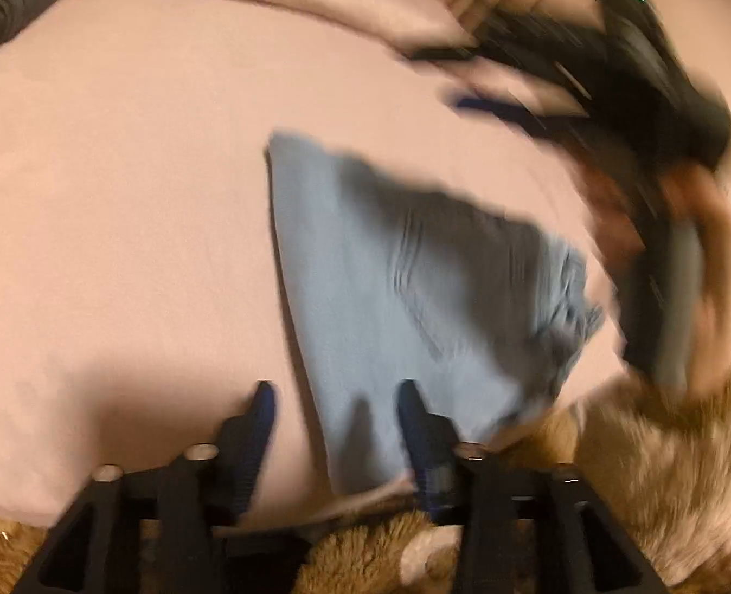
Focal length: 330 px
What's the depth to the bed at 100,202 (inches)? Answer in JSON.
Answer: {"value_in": 5.1}
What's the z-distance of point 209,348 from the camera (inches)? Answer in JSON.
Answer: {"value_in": 5.3}
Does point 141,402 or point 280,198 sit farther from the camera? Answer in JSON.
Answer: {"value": "point 280,198"}
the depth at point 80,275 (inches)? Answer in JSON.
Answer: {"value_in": 4.5}
